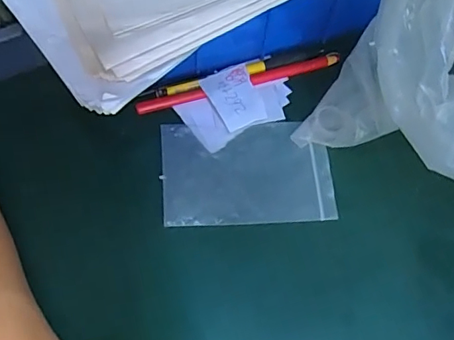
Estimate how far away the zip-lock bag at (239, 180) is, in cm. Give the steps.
Opposite edges: (160, 179), (332, 174)
Real size parallel to the image plane ≈ 12.6 cm
Size in pixels = √((332 − 160)² + (179 − 174)²) = 172 px
Focal length ≈ 480 px
Distance = focal length × real size / size in pixels = 480 × 12.6 / 172 = 35.2 cm
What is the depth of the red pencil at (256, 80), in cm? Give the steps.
Opposite edges: (135, 104), (338, 54)
Real size parallel to the image plane ≈ 16.4 cm
Size in pixels = √((338 − 135)² + (104 − 54)²) = 209 px
Distance = focal length × real size / size in pixels = 480 × 16.4 / 209 = 37.7 cm
